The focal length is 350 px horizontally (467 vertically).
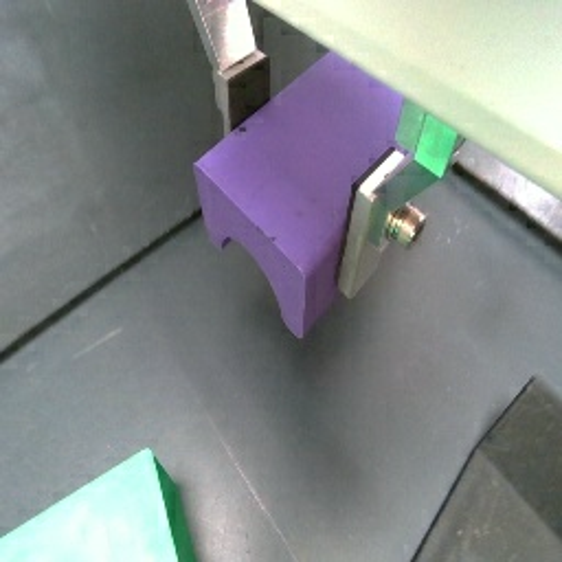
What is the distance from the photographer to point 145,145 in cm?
23.0

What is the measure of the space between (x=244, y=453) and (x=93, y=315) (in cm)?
11.9

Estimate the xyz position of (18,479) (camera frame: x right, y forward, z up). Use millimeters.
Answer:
(-132, 176, -76)

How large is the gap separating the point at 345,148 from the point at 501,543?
0.526ft

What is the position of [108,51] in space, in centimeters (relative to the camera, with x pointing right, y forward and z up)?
(-10.4, 21.3, 10.9)

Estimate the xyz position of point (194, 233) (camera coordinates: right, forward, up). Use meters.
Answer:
(-0.059, 0.252, 0.027)

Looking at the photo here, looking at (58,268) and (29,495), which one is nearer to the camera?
(29,495)

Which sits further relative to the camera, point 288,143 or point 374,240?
point 288,143

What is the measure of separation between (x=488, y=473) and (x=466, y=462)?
0.011 m

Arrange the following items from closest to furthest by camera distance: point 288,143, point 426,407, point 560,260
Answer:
1. point 288,143
2. point 426,407
3. point 560,260

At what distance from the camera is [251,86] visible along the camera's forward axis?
0.160m

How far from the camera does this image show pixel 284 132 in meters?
0.157

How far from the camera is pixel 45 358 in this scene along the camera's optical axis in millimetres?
205

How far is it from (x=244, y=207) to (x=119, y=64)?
14.3 cm

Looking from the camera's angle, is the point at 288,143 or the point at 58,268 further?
the point at 58,268

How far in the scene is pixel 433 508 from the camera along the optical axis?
0.177m

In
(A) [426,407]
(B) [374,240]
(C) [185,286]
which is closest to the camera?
(B) [374,240]

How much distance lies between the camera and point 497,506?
172 millimetres

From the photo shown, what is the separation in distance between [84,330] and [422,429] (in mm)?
209

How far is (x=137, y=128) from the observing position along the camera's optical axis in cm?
22.6

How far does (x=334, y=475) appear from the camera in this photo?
18.2 cm

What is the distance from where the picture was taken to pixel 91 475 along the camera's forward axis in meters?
0.178

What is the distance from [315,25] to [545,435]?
18.5 centimetres
